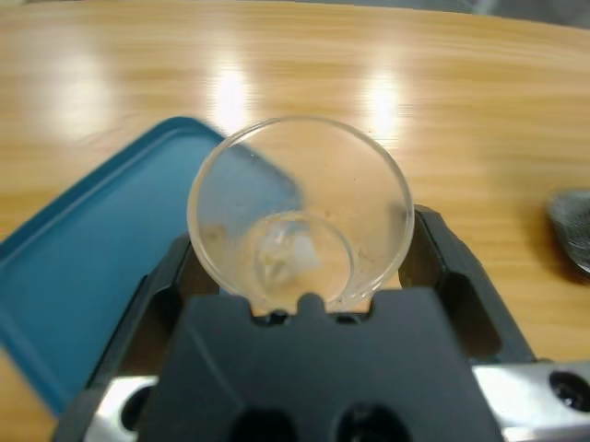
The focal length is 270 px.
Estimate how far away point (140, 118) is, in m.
0.281
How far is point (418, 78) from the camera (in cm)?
32.8
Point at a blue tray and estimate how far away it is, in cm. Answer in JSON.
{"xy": [84, 277], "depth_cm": 21.3}
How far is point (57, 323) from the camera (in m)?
0.198
